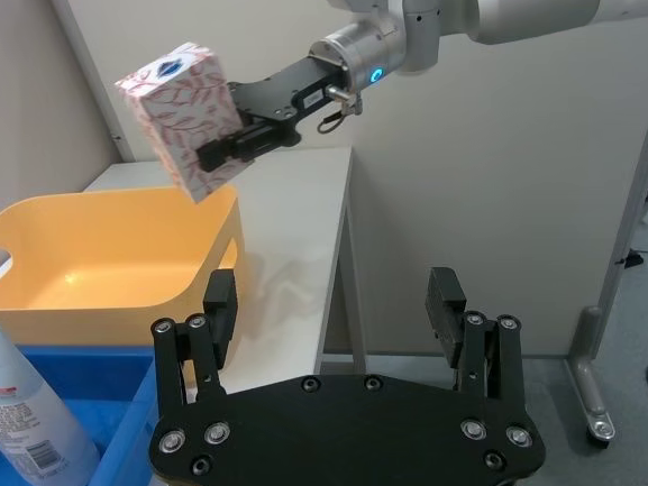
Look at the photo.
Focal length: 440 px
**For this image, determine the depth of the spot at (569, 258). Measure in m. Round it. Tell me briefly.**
Along the camera's viewing axis, the spot at (569, 258) is 0.95 m out.

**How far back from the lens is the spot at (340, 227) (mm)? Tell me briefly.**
The spot at (340, 227) lies at roughly 662 mm from the camera.

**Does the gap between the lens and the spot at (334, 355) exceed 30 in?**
Yes

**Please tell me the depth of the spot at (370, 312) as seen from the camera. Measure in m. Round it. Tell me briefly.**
In camera coordinates, the spot at (370, 312) has a depth of 1.10 m.

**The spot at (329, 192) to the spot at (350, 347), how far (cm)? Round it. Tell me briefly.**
The spot at (350, 347) lies at a distance from the spot at (329, 192) of about 57 cm.

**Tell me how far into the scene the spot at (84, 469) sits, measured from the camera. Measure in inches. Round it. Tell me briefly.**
Along the camera's viewing axis, the spot at (84, 469) is 14 in out.

